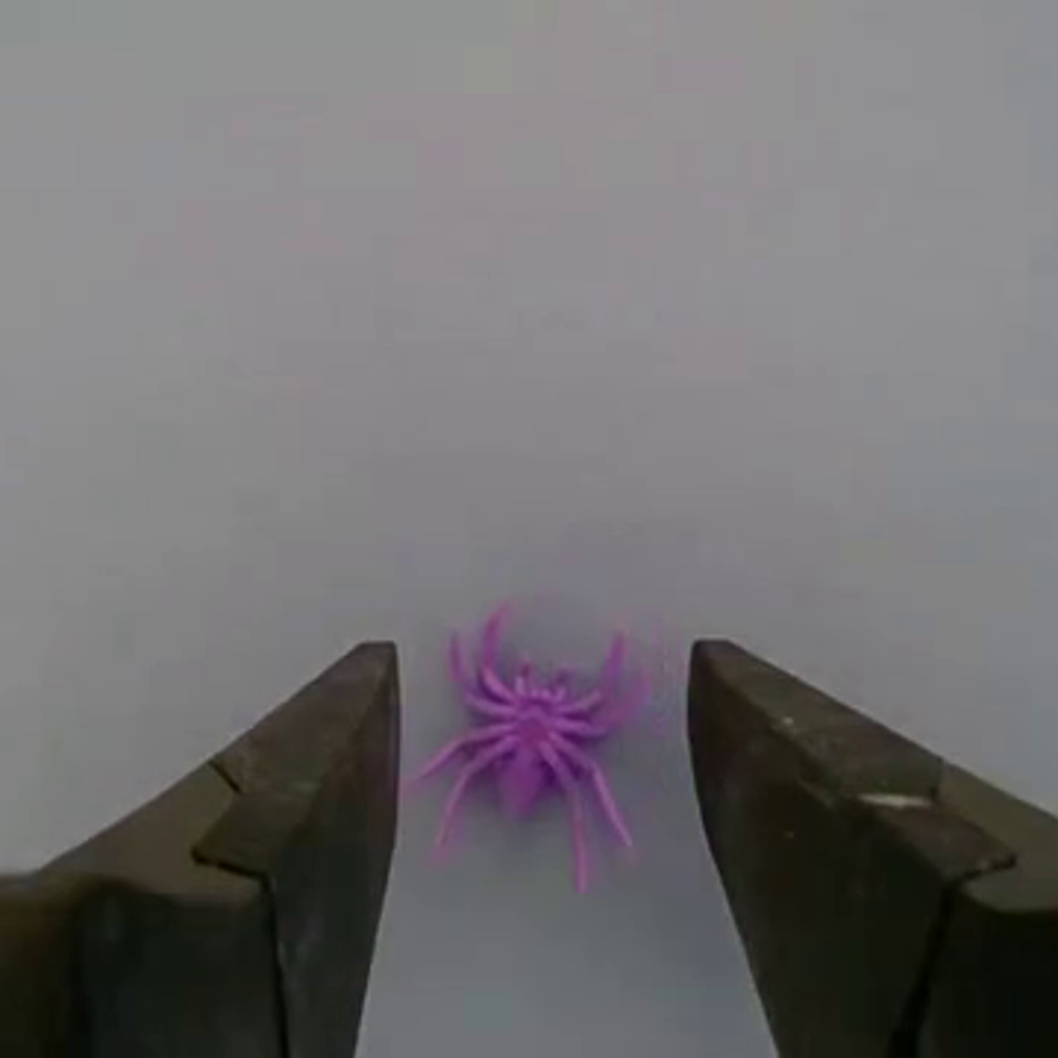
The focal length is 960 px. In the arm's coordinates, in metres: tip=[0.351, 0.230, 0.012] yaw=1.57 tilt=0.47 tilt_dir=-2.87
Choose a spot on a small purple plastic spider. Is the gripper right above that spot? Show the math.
Small purple plastic spider: at (545, 715)
Going straight down, the gripper lands at: (557, 683)
Gap right in the image ≈ -0.001 m
Gap up in the image ≈ -0.004 m
Image right, in the arm's axes = (cos(yaw), sin(yaw)) = (cos(1.57), sin(1.57)) = (0.001, 1.000)
Image up, in the arm's axes = (-sin(yaw), cos(yaw)) = (-1.000, 0.001)
Move = gap right × image right + gap up × image up = -0.001 × (0.001, 1.000) + (-0.004) × (-1.000, 0.001) = (0.004, -0.001) m
Goal = tip + move = (0.351, 0.230) + (0.004, -0.001) = (0.355, 0.229) m
Distance to move = √(0.004² + (-0.001)²) = 0.004 m
Lined up (within 0.02 m)? 0.004 < 0.02, so yes
